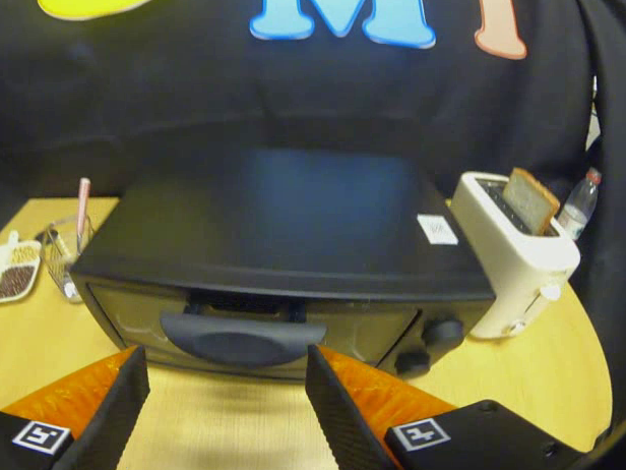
Guess how far the wooden worktop near 224,459 is from the lens. (Unit: cm) Answer in JSON.
Answer:
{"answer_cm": 22.9}
At what distance from the camera does the dark door handle near 242,339 appear? (Unit: cm) Answer in JSON.
Answer:
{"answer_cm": 17.6}
Depth-wise, the black toaster oven near 285,255 or the spot at pixel 369,33: which comes first? Answer in JSON.
Answer:
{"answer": "black toaster oven near 285,255"}
If I drew a straight line from the wooden worktop near 224,459 to the black toaster oven near 285,255, how long would it be? (Unit: cm) Answer in JSON.
Answer:
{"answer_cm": 23.4}
Looking from the camera, how much further away is the spot at pixel 433,48 than the spot at pixel 322,215? (Unit: cm) Answer in JSON.
Answer:
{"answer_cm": 27.8}
So how far away from us is the spot at pixel 300,219 in this picture? (Unit: cm) Answer in JSON.
Answer:
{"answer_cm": 25.6}
Depth estimate for the spot at pixel 164,133, please. (Unit: cm) Answer in JSON.
Answer:
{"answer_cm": 53.2}
